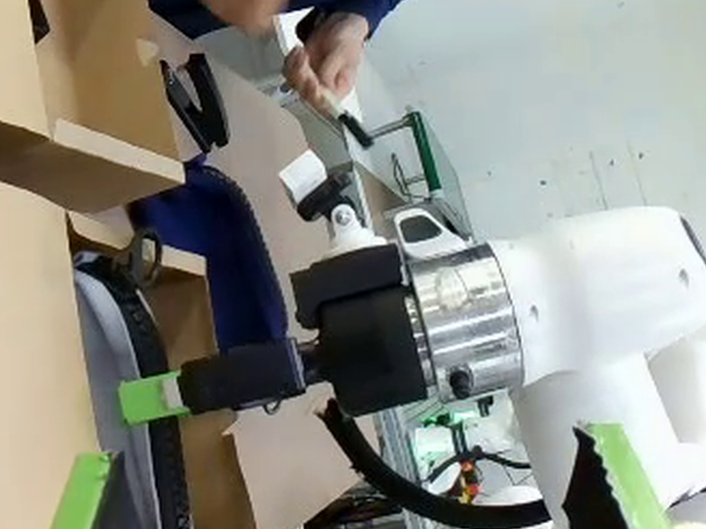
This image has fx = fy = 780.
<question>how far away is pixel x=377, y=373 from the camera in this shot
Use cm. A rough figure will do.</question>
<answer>43 cm.</answer>
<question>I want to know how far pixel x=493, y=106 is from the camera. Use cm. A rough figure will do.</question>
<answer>It's about 383 cm away.</answer>
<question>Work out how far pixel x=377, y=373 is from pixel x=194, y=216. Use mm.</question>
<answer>It comes to 354 mm.</answer>
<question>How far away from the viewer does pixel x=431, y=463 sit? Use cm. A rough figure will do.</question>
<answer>Roughly 217 cm from the viewpoint.</answer>
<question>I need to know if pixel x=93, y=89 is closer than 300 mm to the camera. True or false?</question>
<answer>false</answer>
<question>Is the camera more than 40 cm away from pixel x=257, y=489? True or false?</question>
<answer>true</answer>
